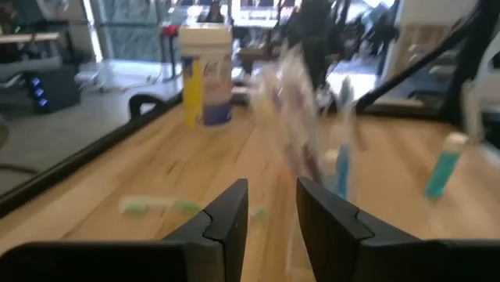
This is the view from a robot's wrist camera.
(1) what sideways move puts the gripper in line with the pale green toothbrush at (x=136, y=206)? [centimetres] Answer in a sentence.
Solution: The left-right offset of the pale green toothbrush at (x=136, y=206) with respect to the end effector is 16.6cm left.
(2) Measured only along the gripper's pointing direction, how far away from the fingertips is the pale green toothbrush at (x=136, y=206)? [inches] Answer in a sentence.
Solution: Looking down the gripper's axis, the fingertips are behind the pale green toothbrush at (x=136, y=206) by 7.6in.
